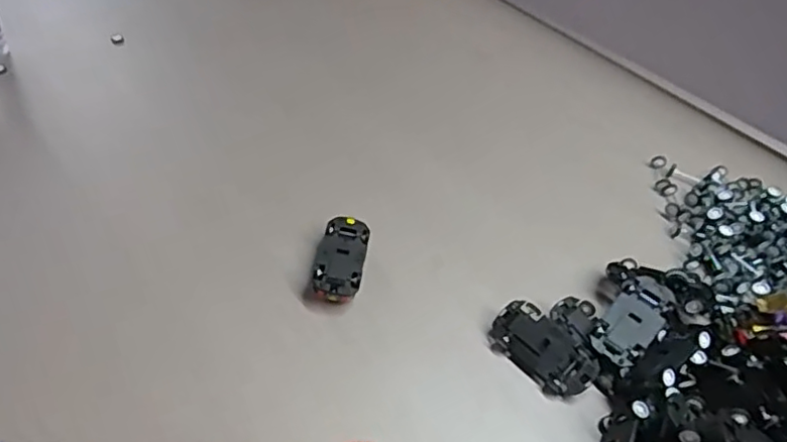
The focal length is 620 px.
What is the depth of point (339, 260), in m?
0.398
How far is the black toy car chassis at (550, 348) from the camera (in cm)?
37.3
